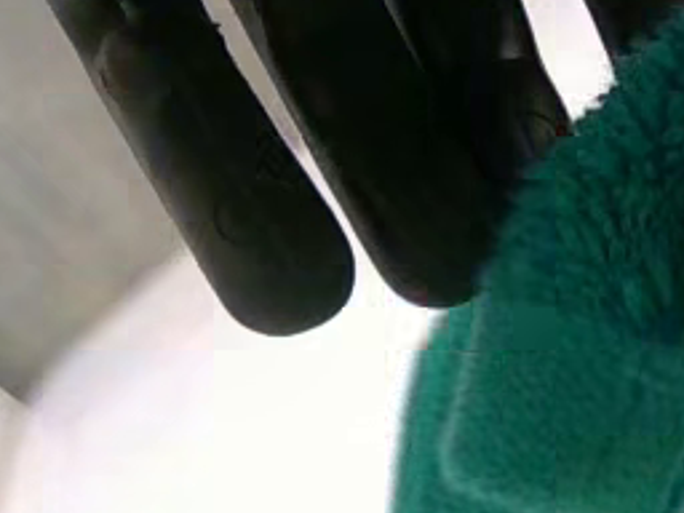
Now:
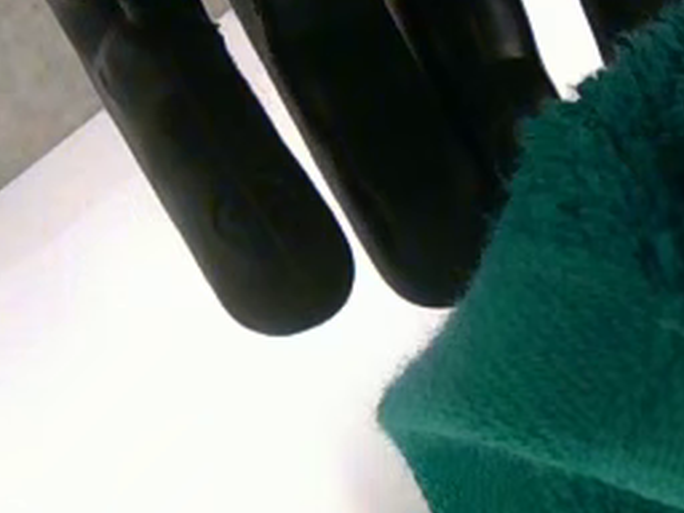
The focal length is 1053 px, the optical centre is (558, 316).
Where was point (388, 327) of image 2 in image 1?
hidden
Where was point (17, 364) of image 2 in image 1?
[165, 453]
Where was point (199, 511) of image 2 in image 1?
out of view
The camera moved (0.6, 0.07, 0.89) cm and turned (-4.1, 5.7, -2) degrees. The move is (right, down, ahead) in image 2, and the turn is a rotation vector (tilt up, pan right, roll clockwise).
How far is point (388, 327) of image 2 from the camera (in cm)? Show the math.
Match in image 1: hidden, so can't triangulate
Depth by eye ~ 28.6 cm
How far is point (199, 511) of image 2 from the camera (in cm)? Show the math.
Match in image 1: out of view, so can't triangulate
Depth by eye ~ 27.3 cm
